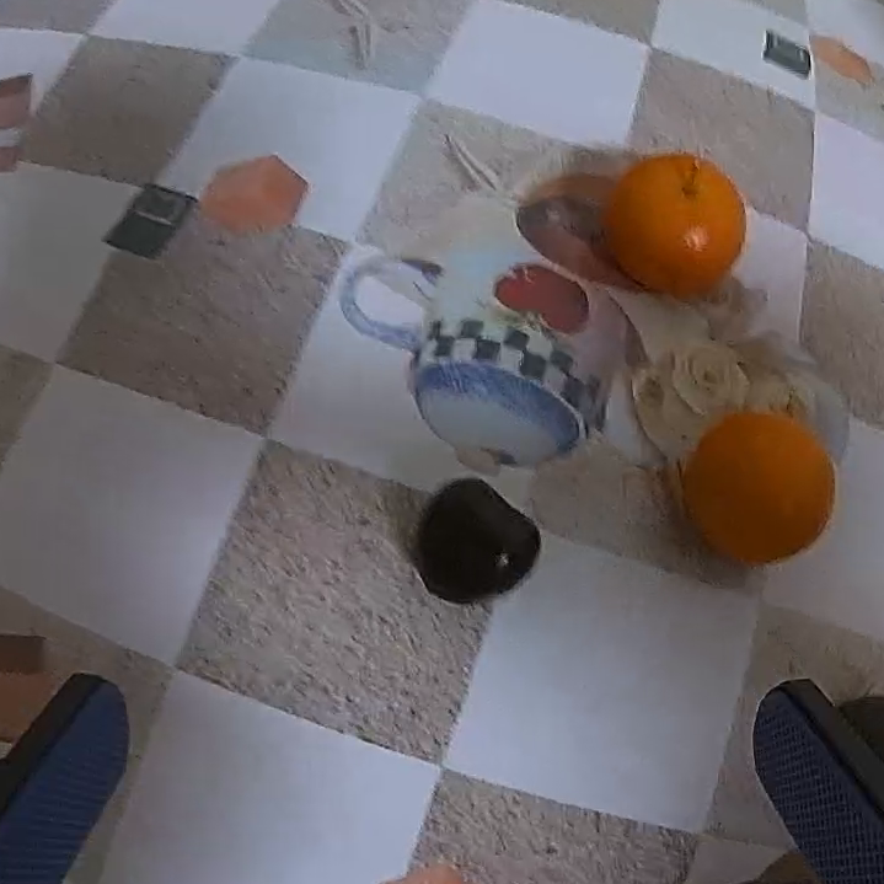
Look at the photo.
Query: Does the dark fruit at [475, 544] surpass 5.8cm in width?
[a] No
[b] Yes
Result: a
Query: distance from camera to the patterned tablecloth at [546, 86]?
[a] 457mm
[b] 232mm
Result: b
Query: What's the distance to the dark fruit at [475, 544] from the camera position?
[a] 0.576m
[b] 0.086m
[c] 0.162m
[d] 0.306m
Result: c
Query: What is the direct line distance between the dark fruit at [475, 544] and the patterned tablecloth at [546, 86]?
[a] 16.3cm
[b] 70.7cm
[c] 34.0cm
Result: a
